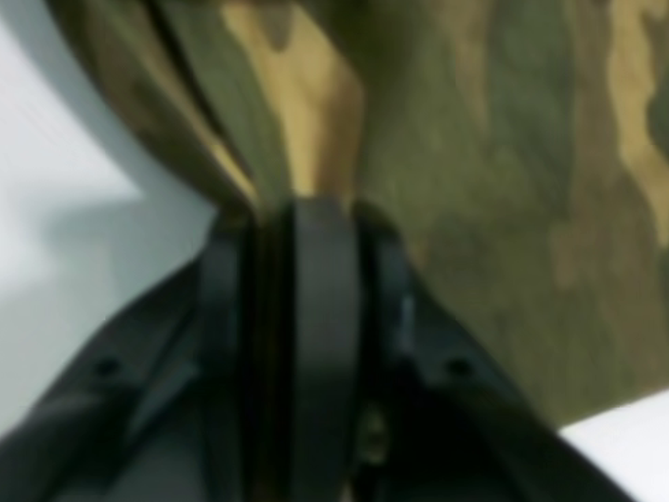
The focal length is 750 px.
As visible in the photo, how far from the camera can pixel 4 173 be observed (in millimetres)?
122

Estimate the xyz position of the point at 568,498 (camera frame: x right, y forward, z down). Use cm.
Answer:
(2.1, 6.6, 2.2)

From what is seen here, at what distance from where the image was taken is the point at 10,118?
12.3cm

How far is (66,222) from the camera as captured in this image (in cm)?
12.2

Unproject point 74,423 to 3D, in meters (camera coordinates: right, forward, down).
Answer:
(-0.027, 0.073, 0.018)

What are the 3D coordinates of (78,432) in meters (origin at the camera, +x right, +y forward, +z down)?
(-0.026, 0.072, 0.018)

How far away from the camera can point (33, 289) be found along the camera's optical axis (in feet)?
0.391

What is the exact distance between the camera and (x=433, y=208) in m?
0.129

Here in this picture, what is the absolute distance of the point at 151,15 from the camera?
123 millimetres

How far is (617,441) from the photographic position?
148 mm

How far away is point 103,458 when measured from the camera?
72 mm

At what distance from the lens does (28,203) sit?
0.399 feet
